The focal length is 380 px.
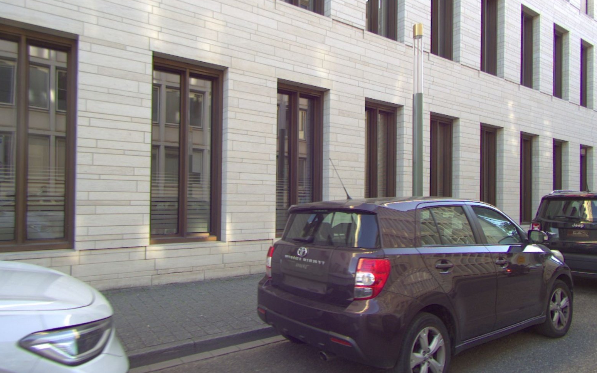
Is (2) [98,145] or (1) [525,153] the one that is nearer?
(2) [98,145]

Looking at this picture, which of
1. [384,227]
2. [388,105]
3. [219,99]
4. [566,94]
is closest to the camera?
[384,227]

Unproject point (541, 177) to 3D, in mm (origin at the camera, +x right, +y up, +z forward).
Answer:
(8632, 315, 14183)

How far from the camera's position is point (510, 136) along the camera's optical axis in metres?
12.9

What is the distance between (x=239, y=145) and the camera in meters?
6.89

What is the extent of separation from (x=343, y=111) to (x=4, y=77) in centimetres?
773

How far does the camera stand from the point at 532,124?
45.5ft

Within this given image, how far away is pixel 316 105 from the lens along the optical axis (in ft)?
27.5

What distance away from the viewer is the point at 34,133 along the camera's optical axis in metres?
9.28

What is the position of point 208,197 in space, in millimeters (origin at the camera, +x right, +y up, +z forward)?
(-1672, -200, 6950)

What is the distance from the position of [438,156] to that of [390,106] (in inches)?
102

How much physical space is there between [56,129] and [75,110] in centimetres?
555

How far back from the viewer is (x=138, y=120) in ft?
19.1

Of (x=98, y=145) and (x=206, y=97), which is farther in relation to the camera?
(x=206, y=97)

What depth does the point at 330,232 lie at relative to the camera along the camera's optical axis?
3631mm

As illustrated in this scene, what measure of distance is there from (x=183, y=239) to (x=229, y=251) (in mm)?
846

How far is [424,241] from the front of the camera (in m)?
3.76

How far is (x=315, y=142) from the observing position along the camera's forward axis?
8.37 meters

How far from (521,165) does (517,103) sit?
2248 millimetres

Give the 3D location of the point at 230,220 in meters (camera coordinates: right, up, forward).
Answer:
(-1.24, -0.60, 6.77)

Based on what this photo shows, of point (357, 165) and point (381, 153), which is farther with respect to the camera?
point (381, 153)

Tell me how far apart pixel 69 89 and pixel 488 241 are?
5787 millimetres

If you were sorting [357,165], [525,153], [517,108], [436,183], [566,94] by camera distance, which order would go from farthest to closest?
1. [566,94]
2. [525,153]
3. [517,108]
4. [436,183]
5. [357,165]
